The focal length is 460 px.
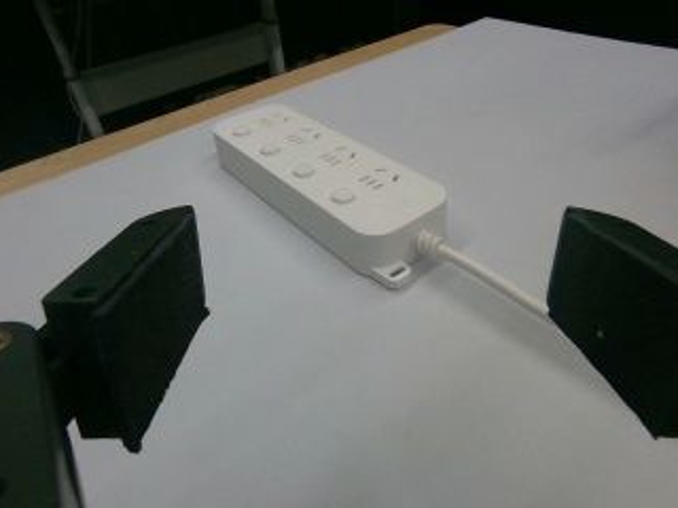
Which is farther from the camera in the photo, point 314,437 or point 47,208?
point 47,208

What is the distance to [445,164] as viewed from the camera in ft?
1.176

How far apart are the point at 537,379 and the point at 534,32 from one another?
0.535 m

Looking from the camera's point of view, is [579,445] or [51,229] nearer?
[579,445]

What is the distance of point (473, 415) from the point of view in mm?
201

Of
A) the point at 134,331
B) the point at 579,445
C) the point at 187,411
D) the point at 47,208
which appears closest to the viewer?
the point at 134,331

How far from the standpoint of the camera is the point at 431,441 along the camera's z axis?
7.63 inches

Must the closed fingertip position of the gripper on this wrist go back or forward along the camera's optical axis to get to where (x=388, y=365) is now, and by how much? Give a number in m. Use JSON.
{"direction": "forward", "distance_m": 0.113}

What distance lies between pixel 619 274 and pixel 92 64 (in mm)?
1718

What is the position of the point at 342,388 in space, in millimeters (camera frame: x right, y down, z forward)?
(2, 63, 216)

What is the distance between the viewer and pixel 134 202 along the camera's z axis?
351 millimetres

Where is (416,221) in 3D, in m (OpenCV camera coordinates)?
(0.044, -0.019, 0.260)

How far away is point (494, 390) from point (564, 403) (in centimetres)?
3.0

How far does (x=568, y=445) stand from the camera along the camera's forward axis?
18.7 cm

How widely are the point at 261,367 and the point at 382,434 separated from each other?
69 millimetres

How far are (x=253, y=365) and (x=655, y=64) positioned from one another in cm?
51.7

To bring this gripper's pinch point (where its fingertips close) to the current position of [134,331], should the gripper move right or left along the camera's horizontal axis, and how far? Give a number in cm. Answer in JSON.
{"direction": "left", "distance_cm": 4.5}

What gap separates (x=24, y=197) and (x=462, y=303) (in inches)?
13.77

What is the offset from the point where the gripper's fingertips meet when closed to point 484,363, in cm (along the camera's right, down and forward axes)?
(5.9, 5.0, 10.9)

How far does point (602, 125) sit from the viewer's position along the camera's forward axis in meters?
0.385

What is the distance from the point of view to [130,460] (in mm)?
198

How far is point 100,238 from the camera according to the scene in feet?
1.052

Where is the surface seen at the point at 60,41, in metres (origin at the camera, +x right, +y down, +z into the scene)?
(-0.781, -0.598, 1.287)

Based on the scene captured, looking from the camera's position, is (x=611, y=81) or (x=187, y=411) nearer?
(x=187, y=411)

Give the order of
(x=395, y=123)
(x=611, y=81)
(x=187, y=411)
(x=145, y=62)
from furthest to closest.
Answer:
(x=145, y=62) → (x=611, y=81) → (x=395, y=123) → (x=187, y=411)

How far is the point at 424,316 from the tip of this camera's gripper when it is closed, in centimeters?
14.1

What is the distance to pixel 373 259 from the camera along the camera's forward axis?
260 mm
